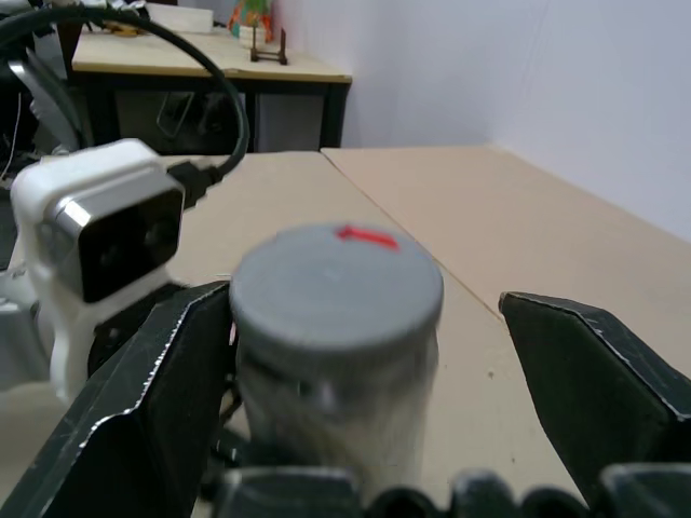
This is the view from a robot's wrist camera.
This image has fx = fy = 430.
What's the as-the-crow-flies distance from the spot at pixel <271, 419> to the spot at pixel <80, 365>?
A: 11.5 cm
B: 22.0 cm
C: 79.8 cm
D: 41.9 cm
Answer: A
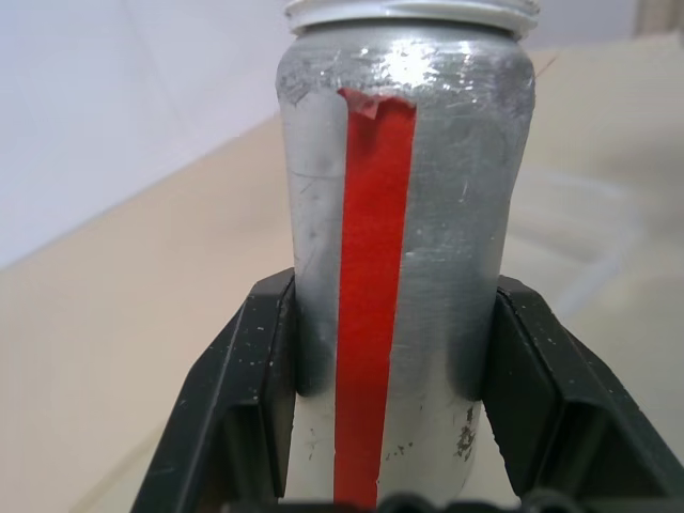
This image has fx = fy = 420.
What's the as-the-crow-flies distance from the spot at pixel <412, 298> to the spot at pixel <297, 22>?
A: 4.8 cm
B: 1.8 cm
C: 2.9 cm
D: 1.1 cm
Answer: A
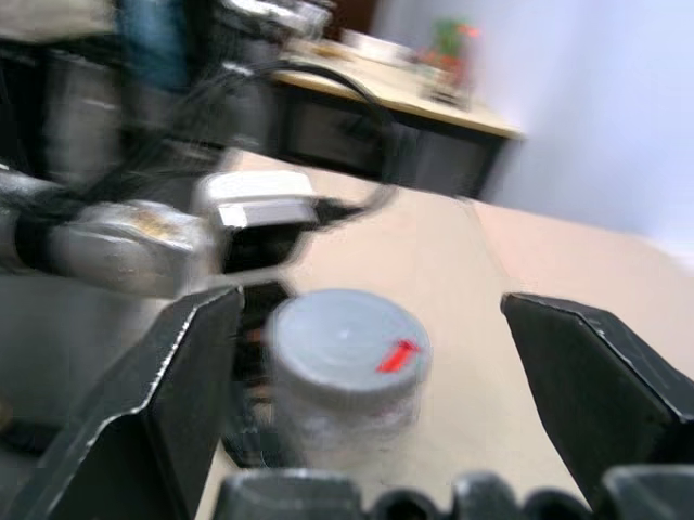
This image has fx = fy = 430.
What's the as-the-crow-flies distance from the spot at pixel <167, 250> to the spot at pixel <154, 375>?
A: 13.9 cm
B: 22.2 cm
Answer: B
